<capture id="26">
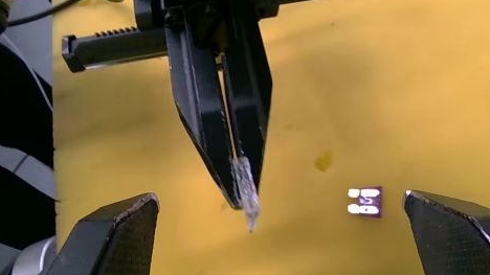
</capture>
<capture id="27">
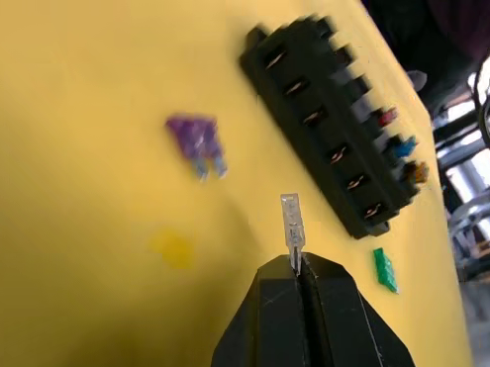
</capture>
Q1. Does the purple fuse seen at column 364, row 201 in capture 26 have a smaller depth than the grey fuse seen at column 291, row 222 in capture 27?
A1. No.

